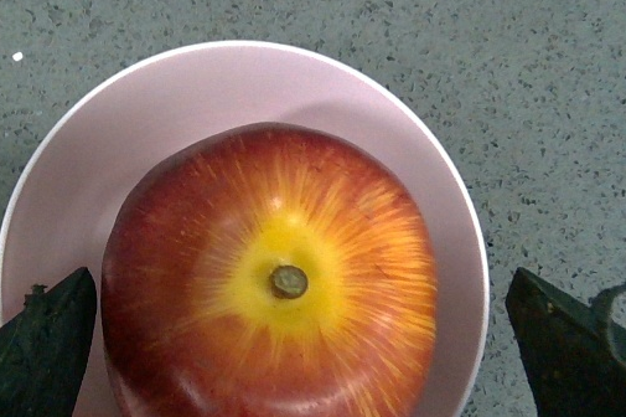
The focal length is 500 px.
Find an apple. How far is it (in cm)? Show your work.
Position in the image: (268, 268)
Opposite edges: (102, 304), (434, 304)
Size in pixels = 434 - 102 = 332 px
Physical size ≈ 6.3 cm
Distance = focal length × physical size / size in pixels = 500 × 6.3 / 332 = 9.5 cm
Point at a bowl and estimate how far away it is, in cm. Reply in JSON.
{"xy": [189, 94], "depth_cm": 13.7}
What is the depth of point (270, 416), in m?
0.083
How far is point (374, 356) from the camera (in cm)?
8.8
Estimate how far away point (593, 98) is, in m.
0.199
